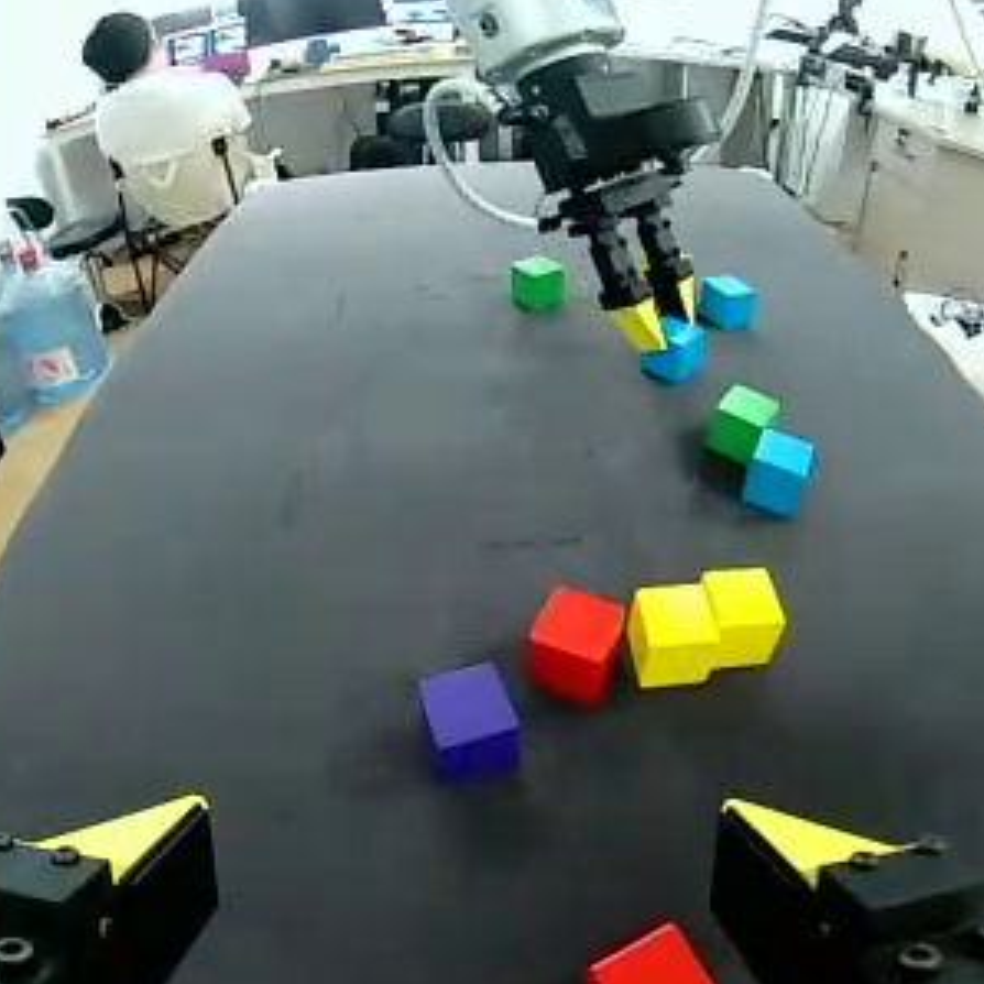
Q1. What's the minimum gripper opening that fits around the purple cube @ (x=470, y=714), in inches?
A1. 1.2 in.

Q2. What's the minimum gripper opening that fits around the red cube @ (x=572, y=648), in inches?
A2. 1.3 in.

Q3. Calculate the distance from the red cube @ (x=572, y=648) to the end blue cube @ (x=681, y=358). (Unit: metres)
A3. 0.245 m.

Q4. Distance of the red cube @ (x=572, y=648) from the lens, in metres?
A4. 0.263 m.

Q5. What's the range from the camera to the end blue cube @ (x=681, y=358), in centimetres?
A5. 41.8 cm.

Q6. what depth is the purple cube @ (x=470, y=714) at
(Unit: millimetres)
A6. 246 mm.

